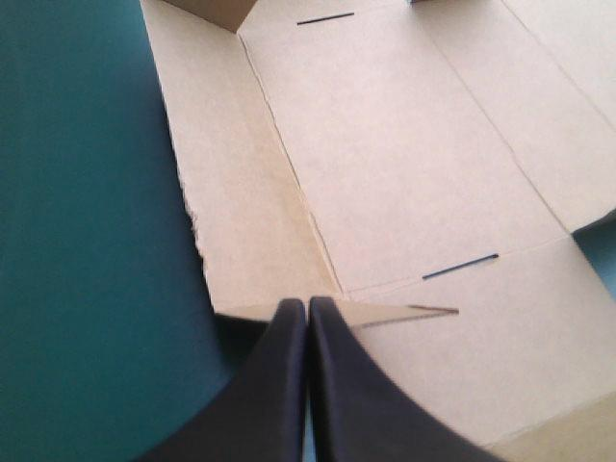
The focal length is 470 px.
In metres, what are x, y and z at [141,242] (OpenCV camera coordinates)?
(-0.108, 0.023, 0.318)

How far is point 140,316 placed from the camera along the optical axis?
0.964 ft

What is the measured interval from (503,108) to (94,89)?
33.5cm

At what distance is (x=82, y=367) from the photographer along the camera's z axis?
10.89 inches

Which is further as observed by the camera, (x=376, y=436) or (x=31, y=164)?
(x=31, y=164)

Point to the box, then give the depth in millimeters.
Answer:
(404,144), 378 millimeters

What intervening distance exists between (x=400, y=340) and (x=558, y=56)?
12.49 inches

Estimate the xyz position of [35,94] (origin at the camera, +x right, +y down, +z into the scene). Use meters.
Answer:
(-0.207, -0.087, 0.371)

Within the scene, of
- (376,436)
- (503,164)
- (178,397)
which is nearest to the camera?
(376,436)

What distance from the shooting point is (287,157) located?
363 millimetres

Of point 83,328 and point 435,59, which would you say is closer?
point 83,328

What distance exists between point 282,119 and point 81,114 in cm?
15.3

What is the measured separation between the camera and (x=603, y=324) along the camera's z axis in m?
0.316

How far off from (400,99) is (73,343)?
301 millimetres

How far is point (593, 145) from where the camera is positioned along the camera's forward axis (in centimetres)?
39.1

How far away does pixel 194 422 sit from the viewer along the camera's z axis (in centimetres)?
6.8

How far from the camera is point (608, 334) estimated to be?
0.313 m

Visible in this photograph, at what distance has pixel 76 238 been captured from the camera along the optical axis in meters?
0.316
